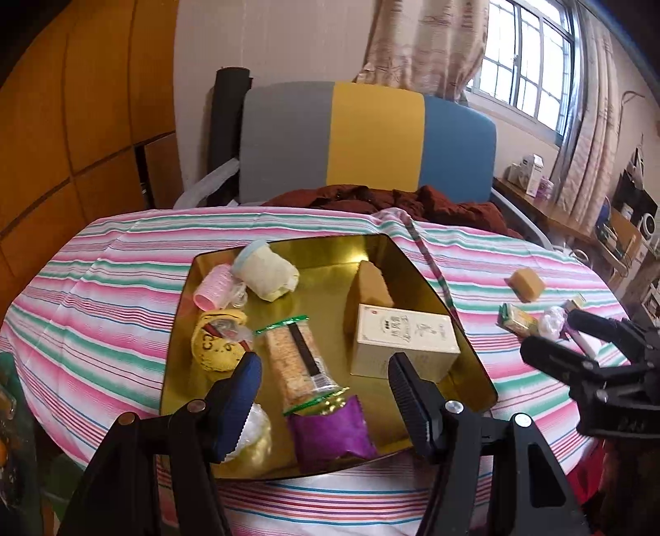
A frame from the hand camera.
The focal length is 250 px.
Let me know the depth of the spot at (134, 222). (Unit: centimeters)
about 50cm
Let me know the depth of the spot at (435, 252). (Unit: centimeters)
about 43cm
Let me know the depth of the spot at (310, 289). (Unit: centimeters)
about 34cm
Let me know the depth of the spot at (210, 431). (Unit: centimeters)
about 6cm
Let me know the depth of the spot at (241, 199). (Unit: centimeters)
about 103cm
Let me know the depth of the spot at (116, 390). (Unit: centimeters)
about 20cm
